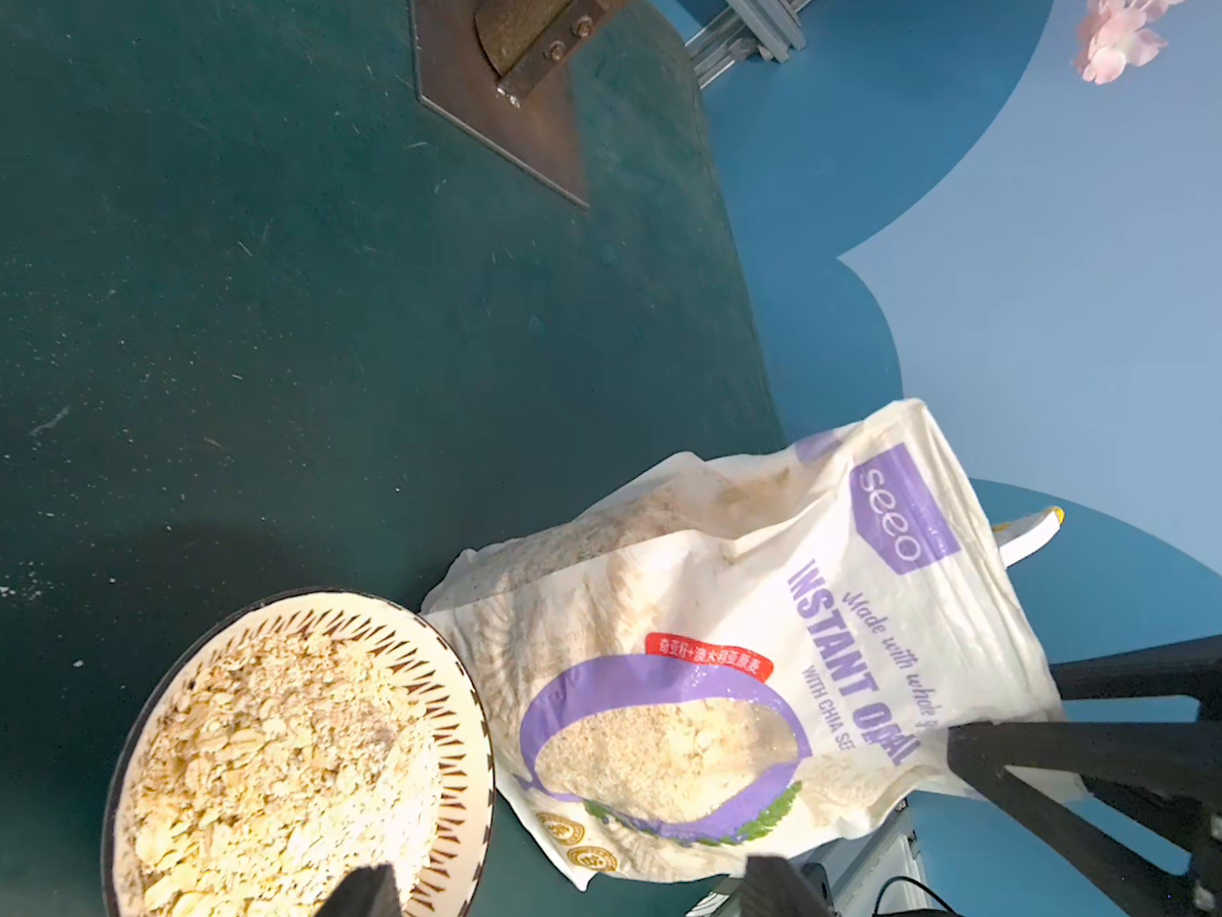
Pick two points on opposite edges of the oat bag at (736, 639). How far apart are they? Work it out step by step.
Actual size ≈ 13.6 cm
Edge pixels: (661, 463), (823, 841)
Apparent size = √((823 − 661)² + (841 − 463)²) = 411 px
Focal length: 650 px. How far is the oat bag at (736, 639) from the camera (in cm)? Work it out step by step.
Depth = focal length × actual size ÷ apparent size = 650 × 13.6 ÷ 411 = 21.5 cm
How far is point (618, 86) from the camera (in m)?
0.531
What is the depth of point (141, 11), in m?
0.252
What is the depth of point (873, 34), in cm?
60.5
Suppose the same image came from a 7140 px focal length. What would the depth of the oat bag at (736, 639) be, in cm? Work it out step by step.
Depth = focal length × actual size ÷ apparent size = 7140 × 13.6 ÷ 411 = 236.3 cm
